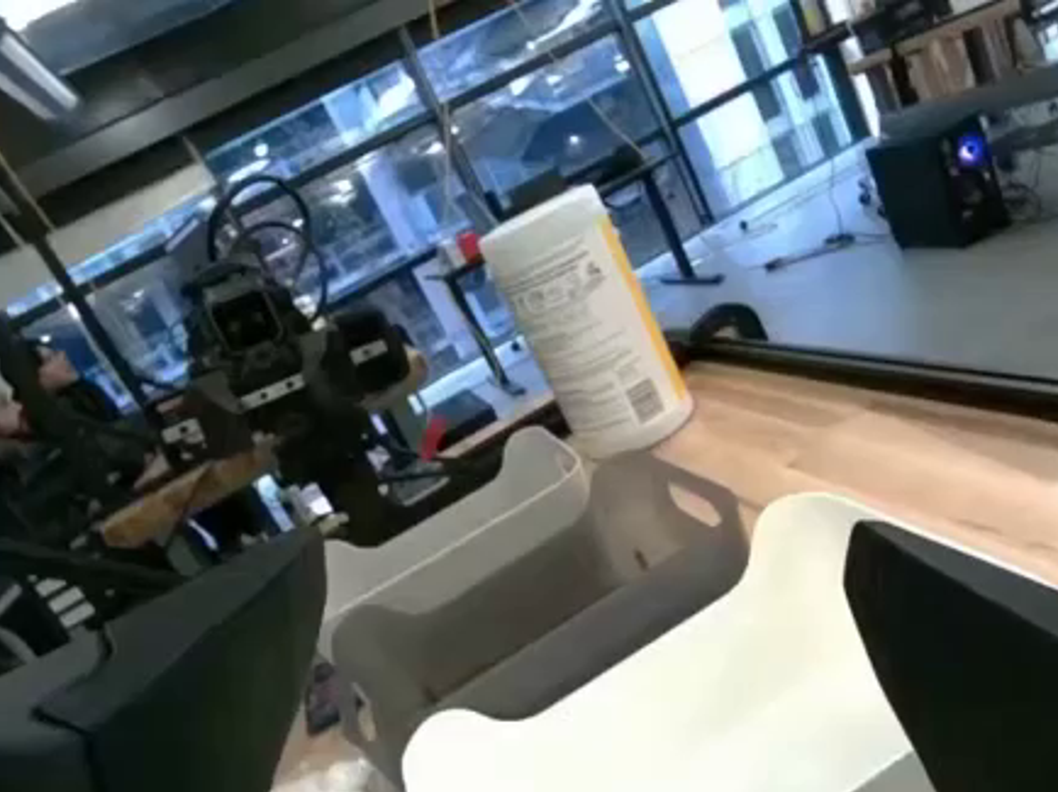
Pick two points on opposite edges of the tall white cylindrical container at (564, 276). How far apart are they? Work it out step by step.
Actual size ~ 10.1 cm
Edges: (533, 355), (645, 300)
Apparent size = sqrt((645 - 533)**2 + (355 - 300)**2) = 125 px
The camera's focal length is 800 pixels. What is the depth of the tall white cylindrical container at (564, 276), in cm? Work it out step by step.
Depth = focal length * actual size / apparent size = 800 * 10.1 / 125 = 64.6 cm
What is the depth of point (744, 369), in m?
0.734
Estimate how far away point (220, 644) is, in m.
0.077
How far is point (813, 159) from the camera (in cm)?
399.6
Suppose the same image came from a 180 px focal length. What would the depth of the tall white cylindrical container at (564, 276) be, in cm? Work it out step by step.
Depth = focal length * actual size / apparent size = 180 * 10.1 / 125 = 14.5 cm
